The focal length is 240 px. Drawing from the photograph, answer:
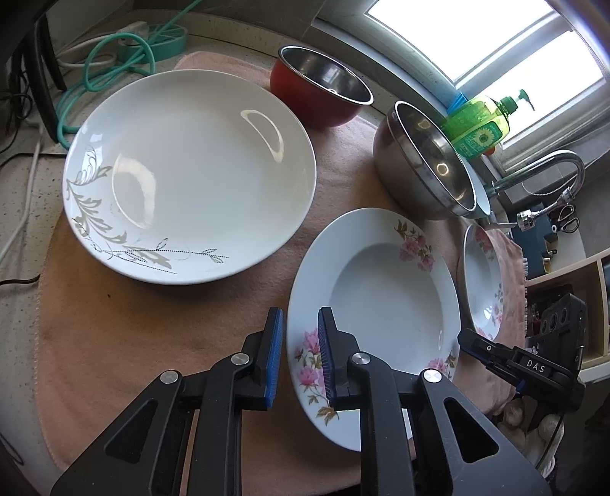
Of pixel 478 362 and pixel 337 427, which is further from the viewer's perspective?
pixel 478 362

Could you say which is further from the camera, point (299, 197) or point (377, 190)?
point (377, 190)

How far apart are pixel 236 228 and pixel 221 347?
74mm

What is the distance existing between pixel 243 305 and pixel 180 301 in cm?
4.0

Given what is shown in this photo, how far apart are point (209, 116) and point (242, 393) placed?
19.2 centimetres

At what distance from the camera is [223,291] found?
13.7 cm

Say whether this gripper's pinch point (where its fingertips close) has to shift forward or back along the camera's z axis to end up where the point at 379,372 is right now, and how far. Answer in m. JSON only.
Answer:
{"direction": "back", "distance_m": 0.062}

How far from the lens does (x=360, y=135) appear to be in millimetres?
254

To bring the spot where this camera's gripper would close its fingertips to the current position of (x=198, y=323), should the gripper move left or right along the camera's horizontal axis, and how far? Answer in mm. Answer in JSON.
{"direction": "left", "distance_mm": 60}

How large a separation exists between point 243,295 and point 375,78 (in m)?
0.427

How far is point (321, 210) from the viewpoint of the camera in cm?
18.6

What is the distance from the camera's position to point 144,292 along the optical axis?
0.373 ft

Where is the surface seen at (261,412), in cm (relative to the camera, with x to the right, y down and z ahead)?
(-2.5, 10.1, 12.3)

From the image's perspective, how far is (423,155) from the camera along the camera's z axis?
0.240 meters

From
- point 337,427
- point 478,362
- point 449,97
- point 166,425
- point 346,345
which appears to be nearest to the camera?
point 166,425

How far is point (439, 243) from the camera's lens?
0.853ft

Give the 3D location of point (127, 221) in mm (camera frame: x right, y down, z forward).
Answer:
(-107, -19, 115)

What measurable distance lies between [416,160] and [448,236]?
0.164 m

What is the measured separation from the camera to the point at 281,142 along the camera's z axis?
0.544ft

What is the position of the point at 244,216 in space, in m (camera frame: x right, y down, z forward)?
(-0.037, -0.024, 0.150)

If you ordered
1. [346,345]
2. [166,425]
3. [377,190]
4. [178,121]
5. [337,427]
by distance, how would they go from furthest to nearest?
[377,190] > [178,121] > [337,427] > [346,345] > [166,425]

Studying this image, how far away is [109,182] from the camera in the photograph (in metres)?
0.112

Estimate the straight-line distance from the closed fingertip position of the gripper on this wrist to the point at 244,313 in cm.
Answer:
3.6

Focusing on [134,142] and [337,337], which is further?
[134,142]

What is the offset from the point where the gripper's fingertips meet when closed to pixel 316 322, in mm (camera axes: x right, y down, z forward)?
(9, 7, 3)

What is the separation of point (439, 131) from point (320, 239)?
9.34 inches

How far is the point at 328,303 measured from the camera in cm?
14.4
